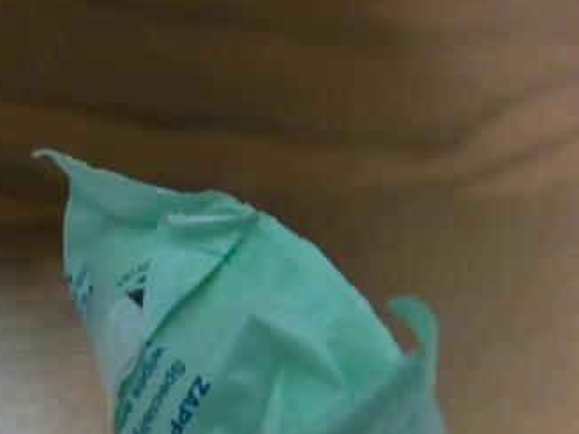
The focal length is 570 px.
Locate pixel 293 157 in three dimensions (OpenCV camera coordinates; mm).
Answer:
(1, -17, 167)

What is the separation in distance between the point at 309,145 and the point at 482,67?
8.5 centimetres

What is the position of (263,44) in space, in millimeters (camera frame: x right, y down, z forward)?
(-7, -46, 156)

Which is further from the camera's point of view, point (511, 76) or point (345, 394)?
point (511, 76)

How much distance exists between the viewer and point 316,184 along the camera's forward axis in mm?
173

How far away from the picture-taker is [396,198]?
0.644 feet

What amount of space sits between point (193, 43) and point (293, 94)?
3.4cm

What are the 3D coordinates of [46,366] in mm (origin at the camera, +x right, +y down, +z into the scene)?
(-57, 35, 127)

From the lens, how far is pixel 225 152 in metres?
0.15

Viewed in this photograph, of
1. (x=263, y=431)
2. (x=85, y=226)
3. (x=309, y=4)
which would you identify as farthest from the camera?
(x=309, y=4)

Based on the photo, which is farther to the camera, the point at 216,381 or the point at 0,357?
the point at 0,357

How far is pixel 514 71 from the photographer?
23.0 centimetres

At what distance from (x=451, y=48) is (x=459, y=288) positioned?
0.09 meters

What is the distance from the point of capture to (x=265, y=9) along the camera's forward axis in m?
0.15

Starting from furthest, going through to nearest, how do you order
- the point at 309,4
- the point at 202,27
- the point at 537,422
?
1. the point at 537,422
2. the point at 309,4
3. the point at 202,27

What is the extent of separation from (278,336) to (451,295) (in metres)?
0.17

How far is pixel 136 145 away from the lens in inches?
5.34

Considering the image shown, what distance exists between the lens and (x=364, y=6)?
177 mm

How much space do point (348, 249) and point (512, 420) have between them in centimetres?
14.0

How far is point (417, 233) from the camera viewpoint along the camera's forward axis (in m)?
0.21

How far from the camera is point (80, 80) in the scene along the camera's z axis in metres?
0.12

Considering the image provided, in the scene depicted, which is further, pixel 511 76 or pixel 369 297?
pixel 511 76

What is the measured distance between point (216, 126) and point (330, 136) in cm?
4.0
